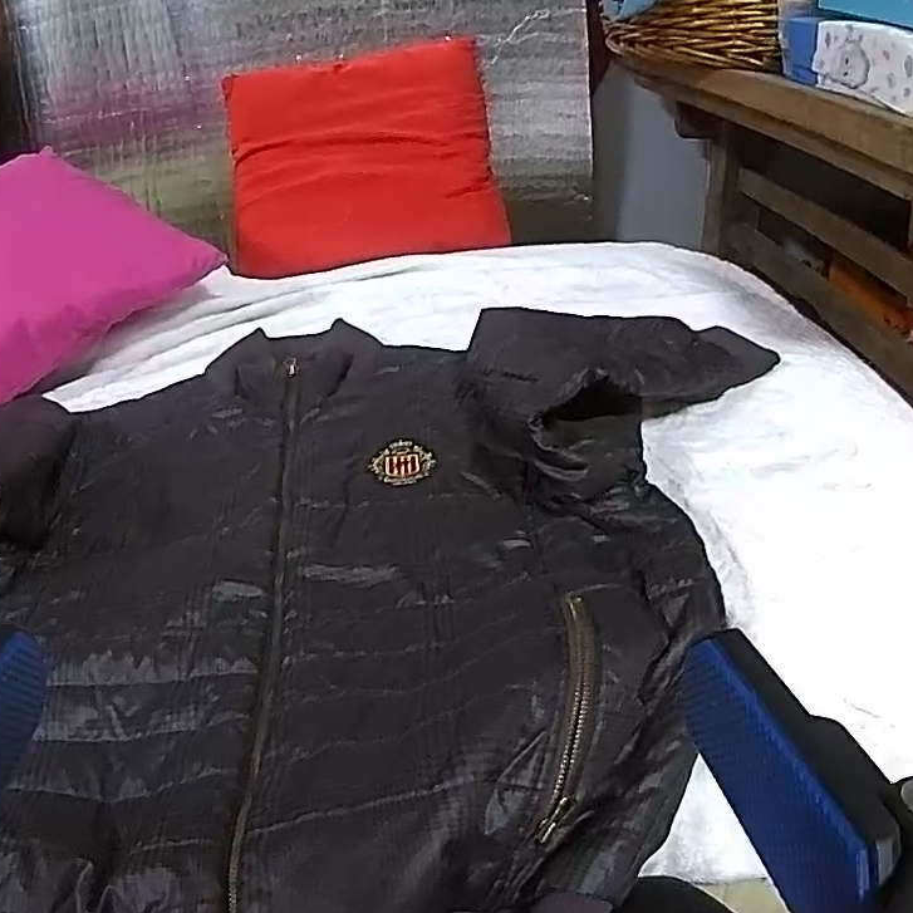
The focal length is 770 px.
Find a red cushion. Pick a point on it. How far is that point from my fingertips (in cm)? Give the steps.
Where the fingertips would meet: pixel (359, 612), depth ≈ 12.9 cm
Red cushion: pixel (353, 161), depth ≈ 109.8 cm
Ahead = object depth - fingertip depth = 109.8 - 12.9 = 96.9 cm
Right of the fingertips ≈ 0.0 cm
Down from the fingertips ≈ -38.7 cm
Total distance = √(ahead² + right² + down²) = √(96.9² + 0.0² + (-38.7)²) = 104.3 cm
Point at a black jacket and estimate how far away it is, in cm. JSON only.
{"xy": [367, 614], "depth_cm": 43.2}
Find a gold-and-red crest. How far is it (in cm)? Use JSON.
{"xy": [402, 461], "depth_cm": 57.3}
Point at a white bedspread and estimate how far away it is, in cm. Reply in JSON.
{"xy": [869, 563], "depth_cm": 43.4}
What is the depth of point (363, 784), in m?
0.32
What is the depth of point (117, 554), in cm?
52.5
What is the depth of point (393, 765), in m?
0.32
